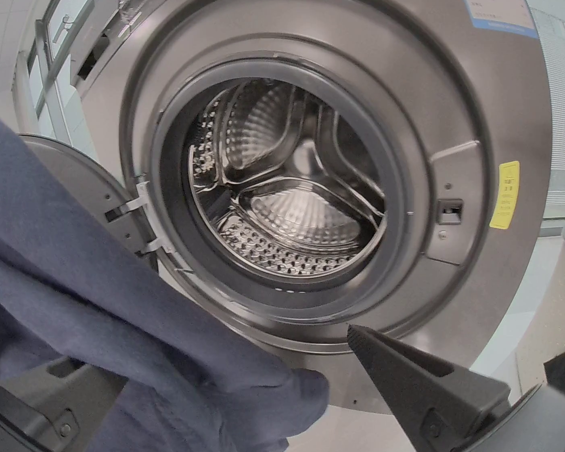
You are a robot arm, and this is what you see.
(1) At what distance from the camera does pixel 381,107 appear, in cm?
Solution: around 13.9 centimetres
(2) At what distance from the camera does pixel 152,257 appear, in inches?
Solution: around 11.9 inches
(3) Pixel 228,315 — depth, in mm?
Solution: around 347 millimetres
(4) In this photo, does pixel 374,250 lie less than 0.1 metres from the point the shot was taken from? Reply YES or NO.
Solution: NO
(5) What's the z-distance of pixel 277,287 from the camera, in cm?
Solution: around 33.8 centimetres
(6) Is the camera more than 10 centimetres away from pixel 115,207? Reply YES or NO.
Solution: YES
